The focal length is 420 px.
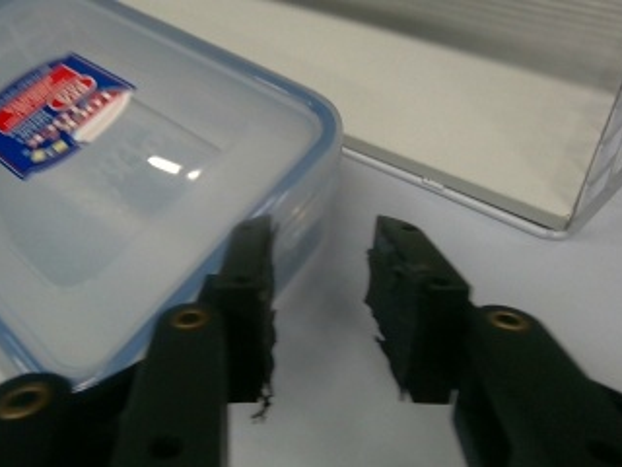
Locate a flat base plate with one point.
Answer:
(471,125)

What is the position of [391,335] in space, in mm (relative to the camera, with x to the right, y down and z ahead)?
(17, 21, 90)

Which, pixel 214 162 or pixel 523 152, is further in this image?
pixel 523 152

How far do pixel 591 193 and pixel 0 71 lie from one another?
9.65 inches

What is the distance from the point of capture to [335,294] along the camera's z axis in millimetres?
179

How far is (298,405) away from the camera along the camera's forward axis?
6.21 inches

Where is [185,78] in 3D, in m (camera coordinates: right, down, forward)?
(-0.046, -0.057, 0.152)

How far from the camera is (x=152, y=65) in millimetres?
156

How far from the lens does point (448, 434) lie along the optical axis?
0.151m

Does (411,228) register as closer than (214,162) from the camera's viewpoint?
Yes

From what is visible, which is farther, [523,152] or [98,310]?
[523,152]

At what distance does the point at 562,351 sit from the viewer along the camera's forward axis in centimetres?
6.5

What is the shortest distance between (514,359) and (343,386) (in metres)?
0.107

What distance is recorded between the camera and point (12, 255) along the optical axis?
0.407 ft

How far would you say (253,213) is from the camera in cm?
11.9

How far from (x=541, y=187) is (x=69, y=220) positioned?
0.600 feet

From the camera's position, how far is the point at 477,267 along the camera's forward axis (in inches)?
7.18

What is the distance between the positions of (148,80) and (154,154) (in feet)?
0.113
